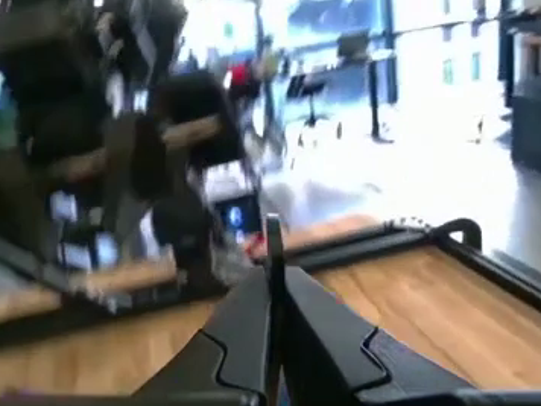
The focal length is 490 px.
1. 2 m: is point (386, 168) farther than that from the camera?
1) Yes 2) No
1)
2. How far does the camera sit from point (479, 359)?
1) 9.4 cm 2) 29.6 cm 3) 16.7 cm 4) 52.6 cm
4)
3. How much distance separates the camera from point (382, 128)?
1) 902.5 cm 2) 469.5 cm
2)
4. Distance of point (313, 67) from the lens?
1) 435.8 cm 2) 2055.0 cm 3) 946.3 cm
1)
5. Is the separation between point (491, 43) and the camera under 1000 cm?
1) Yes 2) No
1)
